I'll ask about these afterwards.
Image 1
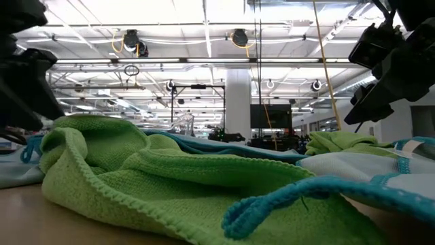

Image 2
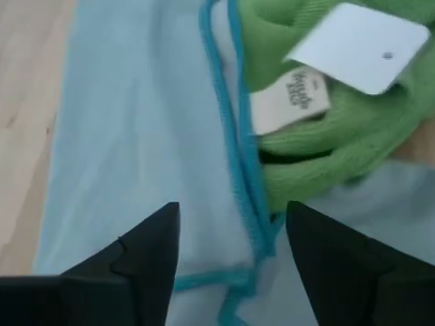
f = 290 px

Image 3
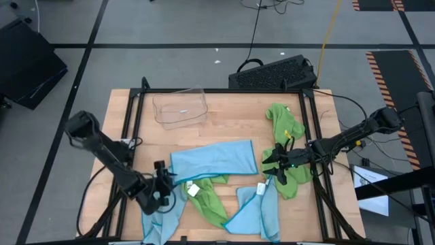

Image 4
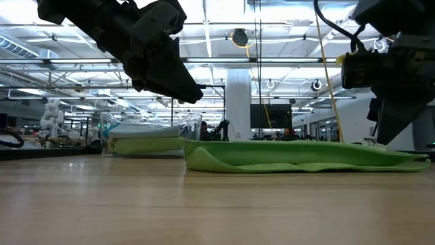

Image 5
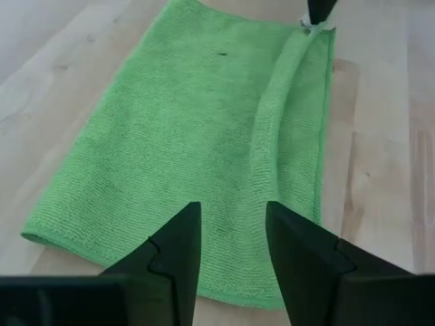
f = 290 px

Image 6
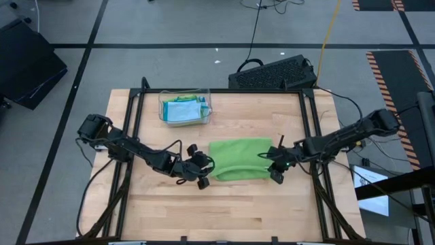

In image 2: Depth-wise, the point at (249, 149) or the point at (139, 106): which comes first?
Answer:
The point at (249, 149)
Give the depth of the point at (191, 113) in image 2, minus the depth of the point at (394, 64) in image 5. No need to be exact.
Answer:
-0.13 m
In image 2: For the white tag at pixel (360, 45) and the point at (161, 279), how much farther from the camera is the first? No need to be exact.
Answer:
0.05 m
